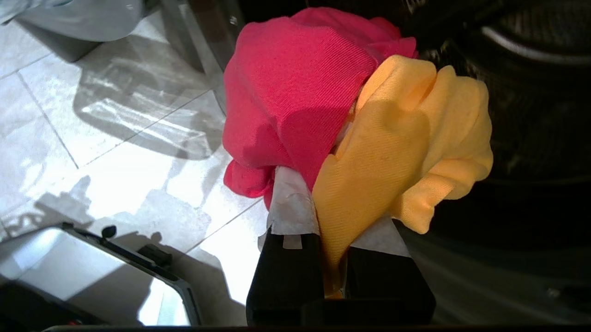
Input: what depth is the spot at pixel (106, 159) at
I need it in cm. No need to be exact. Leave out the unit.
Output: 76
Input: what depth is the spot at pixel (563, 125) at
I need it in cm. No need to be exact. Leave out the unit.
Output: 46
Input: what depth is the spot at pixel (24, 144) at
I need it in cm. No need to be exact. Leave out the unit.
Output: 76
Input: what depth is the spot at pixel (57, 130) at
I need it in cm. No need to be exact. Leave out the unit.
Output: 77
